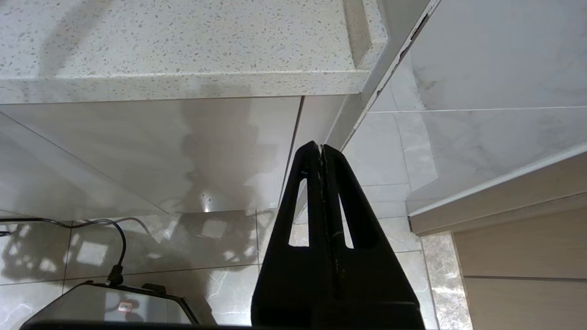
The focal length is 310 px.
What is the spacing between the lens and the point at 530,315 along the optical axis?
94.6 centimetres

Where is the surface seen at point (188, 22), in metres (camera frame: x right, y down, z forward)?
(-0.096, -0.131, 0.286)

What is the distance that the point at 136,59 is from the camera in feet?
0.882

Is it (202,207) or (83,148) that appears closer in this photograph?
(83,148)

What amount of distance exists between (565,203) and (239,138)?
26.94 inches

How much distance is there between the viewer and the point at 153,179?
2.145ft

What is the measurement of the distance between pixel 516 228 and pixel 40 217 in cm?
142.5

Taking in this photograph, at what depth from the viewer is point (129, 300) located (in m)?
0.755

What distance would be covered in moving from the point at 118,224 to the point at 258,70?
0.964m

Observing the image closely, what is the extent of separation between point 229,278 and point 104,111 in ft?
2.671

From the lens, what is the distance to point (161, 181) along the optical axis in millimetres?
673

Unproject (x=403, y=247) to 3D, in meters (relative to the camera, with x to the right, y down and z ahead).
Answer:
(0.427, 0.318, 1.201)

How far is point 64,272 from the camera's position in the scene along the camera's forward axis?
38.19 inches

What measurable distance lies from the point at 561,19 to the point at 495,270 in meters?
1.058

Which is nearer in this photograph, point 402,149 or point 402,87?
point 402,87

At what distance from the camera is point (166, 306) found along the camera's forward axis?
78.2 centimetres

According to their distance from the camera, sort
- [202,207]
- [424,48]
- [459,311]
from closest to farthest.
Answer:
[424,48], [202,207], [459,311]

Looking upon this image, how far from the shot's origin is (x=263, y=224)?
1098mm

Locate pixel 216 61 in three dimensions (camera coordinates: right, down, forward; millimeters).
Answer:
(-68, -91, 273)

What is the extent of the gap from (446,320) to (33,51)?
1405mm

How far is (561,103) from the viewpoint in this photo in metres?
0.387

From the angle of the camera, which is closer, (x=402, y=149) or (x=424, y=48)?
(x=424, y=48)

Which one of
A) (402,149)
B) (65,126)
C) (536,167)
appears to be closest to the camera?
(65,126)
